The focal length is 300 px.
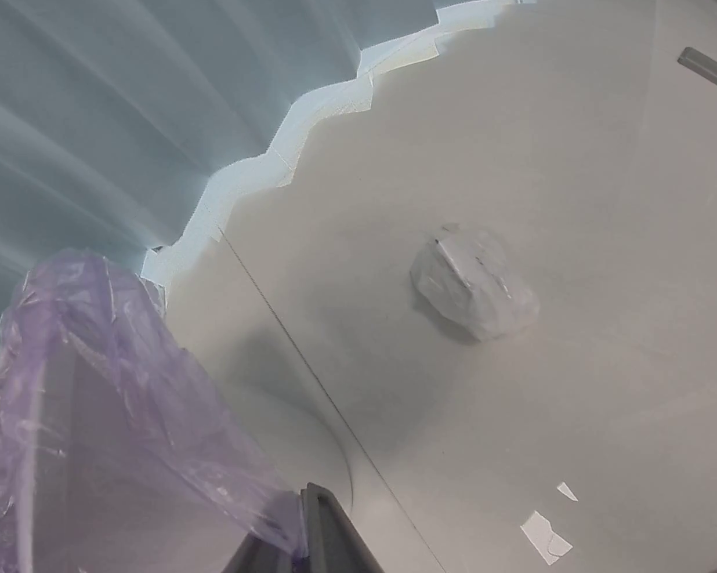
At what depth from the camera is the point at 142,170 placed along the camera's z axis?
0.38 metres

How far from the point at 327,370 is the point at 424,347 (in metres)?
0.10

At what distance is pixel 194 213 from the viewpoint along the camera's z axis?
52.0 centimetres

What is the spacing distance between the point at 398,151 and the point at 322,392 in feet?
1.06

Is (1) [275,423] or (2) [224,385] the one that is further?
(2) [224,385]

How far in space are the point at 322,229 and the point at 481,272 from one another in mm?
235

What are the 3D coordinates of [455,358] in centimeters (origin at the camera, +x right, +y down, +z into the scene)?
(8.4, 5.9, 25.0)

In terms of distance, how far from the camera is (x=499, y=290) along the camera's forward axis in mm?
207

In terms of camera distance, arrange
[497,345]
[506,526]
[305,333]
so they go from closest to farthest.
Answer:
[506,526] → [497,345] → [305,333]

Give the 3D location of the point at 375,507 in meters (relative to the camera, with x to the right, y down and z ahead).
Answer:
(0.020, 0.178, 0.206)

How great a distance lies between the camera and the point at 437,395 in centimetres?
23.9

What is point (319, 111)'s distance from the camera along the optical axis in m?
0.52

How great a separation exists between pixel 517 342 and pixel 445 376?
6.7 centimetres

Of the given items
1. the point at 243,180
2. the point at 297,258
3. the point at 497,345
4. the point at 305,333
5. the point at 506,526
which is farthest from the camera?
the point at 243,180

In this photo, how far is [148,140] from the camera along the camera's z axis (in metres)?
0.39

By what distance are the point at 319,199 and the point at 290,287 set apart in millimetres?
138

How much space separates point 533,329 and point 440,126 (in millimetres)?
301

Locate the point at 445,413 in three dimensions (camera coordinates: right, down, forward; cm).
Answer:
(7.3, 10.0, 22.9)

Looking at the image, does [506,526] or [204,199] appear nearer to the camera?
[506,526]

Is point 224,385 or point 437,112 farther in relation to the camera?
point 437,112

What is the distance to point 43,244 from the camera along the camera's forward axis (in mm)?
307

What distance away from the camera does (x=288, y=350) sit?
316 millimetres

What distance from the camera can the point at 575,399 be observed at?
197 millimetres
